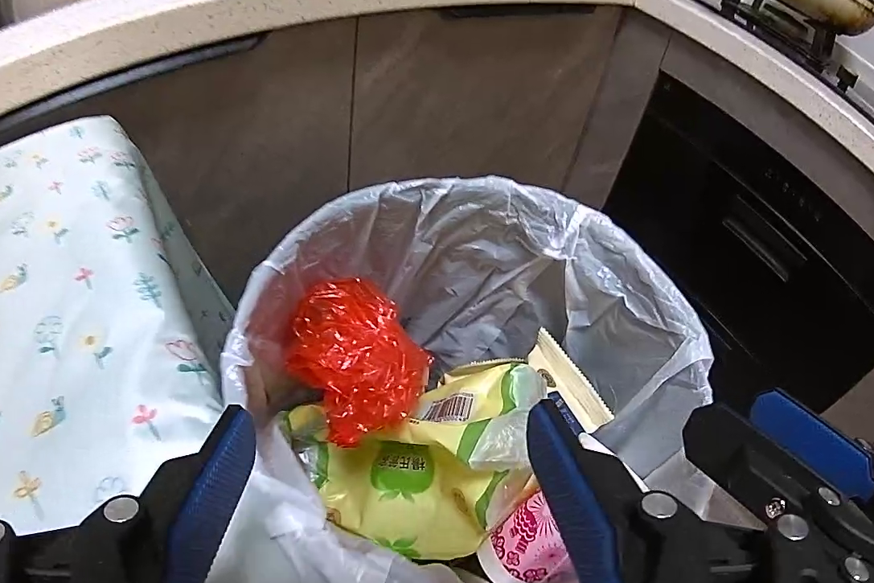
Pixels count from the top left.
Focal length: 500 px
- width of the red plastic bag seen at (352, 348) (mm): 57
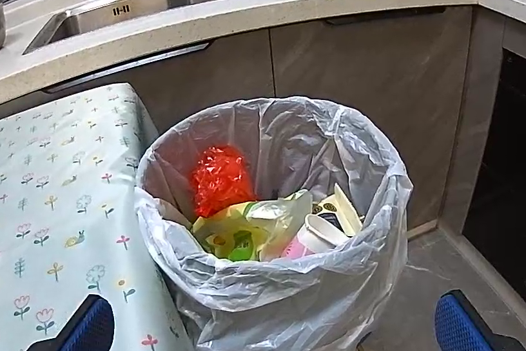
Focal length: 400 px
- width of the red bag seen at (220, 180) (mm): 61
